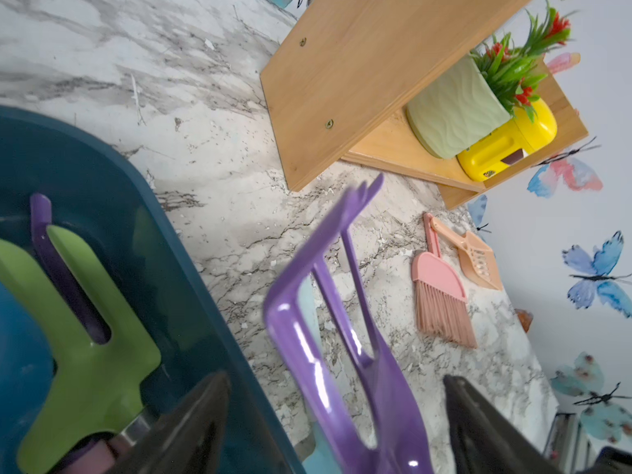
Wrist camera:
What's the distance between the gripper's fingertips and the dark teal storage box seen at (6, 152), in centimeters?
16.5 cm
